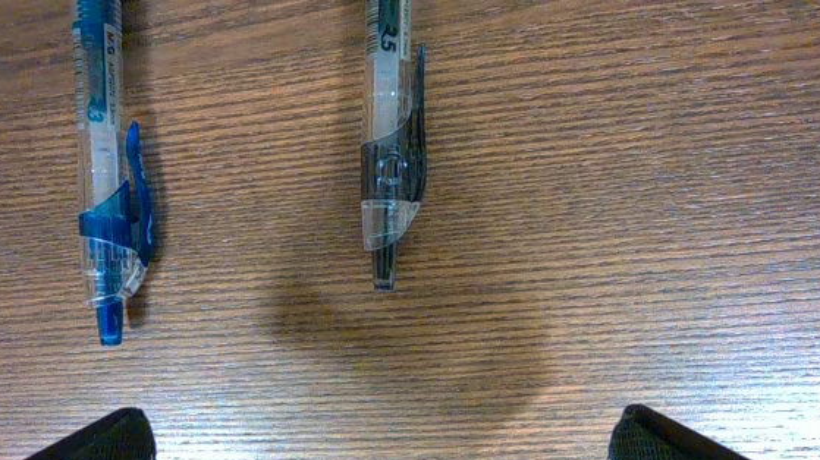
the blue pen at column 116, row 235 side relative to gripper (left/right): left
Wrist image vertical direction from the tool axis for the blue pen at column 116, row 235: up
